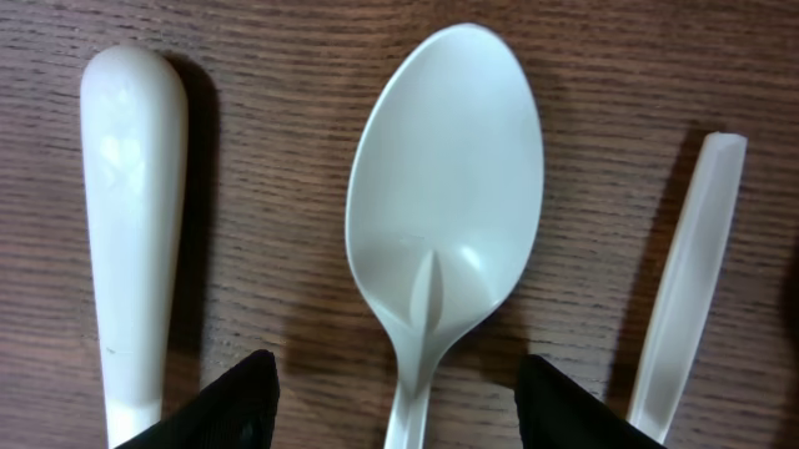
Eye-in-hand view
Operator: If you cropped rows off the bottom of the photo one at a time, which of the rounded white handle located at column 131, row 225 or the narrow flat handle located at column 687, row 299 would disappear first?
Robot: the narrow flat handle
Operator: Dragging a cursor across the photo from the right edge to the left edge, which would it pass first, the rounded white handle located at column 131, row 225 or the narrow flat handle located at column 687, row 299?
Robot: the narrow flat handle
